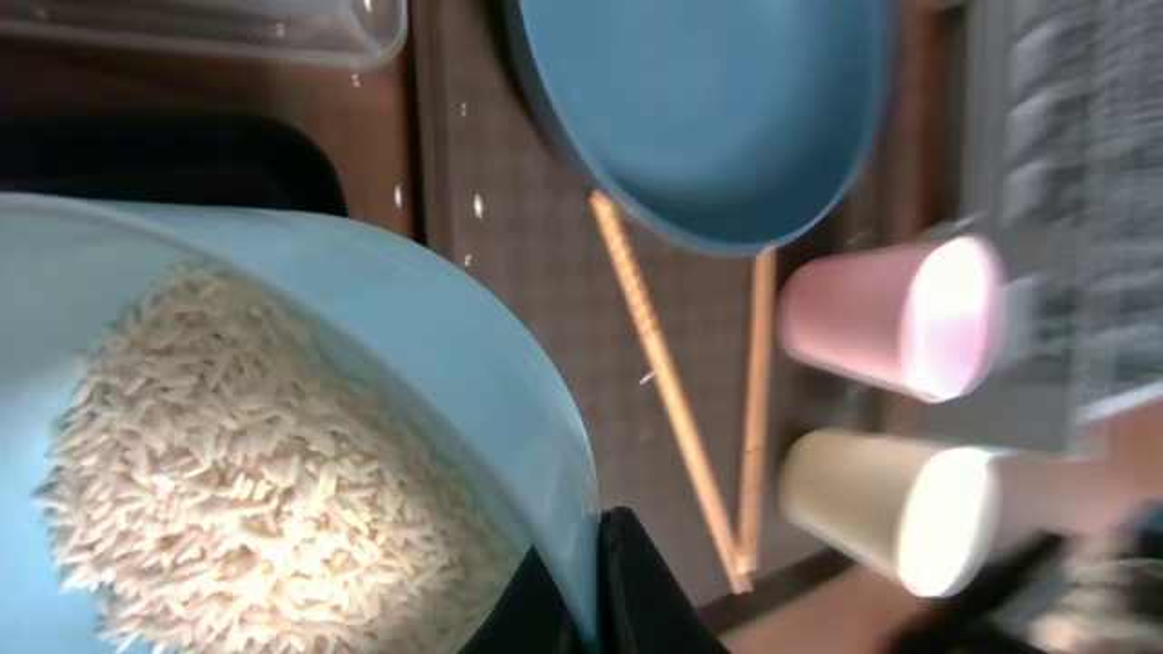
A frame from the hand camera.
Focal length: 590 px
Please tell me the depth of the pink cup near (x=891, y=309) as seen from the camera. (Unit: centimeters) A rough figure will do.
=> About 27 cm
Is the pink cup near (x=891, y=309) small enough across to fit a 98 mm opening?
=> Yes
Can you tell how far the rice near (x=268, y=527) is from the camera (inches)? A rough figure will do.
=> About 5 in
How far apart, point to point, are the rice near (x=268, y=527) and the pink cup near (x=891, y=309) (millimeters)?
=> About 256 mm
